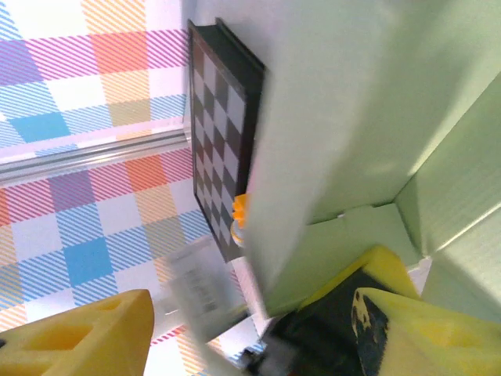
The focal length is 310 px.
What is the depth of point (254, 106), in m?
0.321
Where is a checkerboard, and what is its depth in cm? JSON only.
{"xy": [227, 74], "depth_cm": 33.6}
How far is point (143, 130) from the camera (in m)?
0.761
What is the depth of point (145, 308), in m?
0.088
